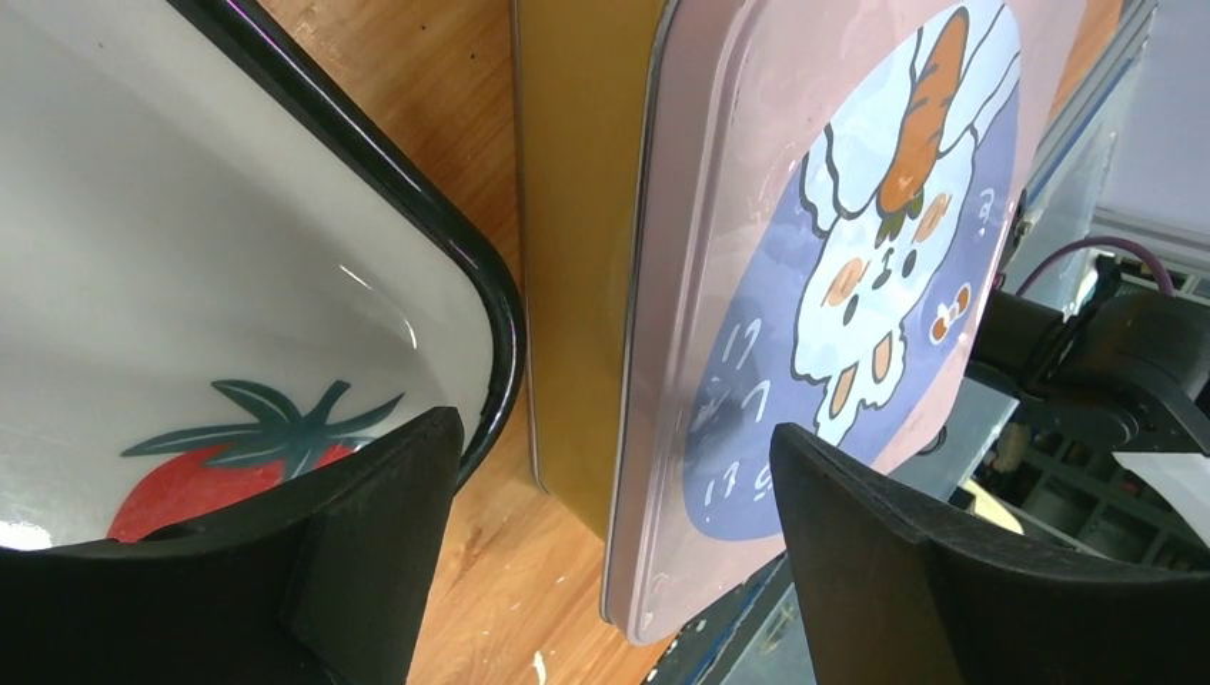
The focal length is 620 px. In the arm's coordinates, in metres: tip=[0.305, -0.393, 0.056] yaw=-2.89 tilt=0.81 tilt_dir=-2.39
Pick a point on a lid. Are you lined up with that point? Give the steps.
Lid: at (855, 110)
Going straight down, the gripper lands at: (613, 425)
Gap right in the picture ≈ 0.038 m
Gap up in the picture ≈ 0.072 m
Picture right, in the arm's axes = (cos(yaw), sin(yaw)) = (cos(-2.89), sin(-2.89)) = (-0.969, -0.249)
Picture up, in the arm's axes = (-sin(yaw), cos(yaw)) = (0.249, -0.969)
Move = gap right · picture right + gap up · picture up = 0.038 · (-0.969, -0.249) + 0.072 · (0.249, -0.969) = (-0.019, -0.079) m
New position = tip + move = (0.305, -0.393) + (-0.019, -0.079) = (0.286, -0.472) m
Distance to move = √((-0.019)² + (-0.079)²) = 0.081 m
Lined up (within 0.02 m)? 0.081 ≥ 0.02, so no
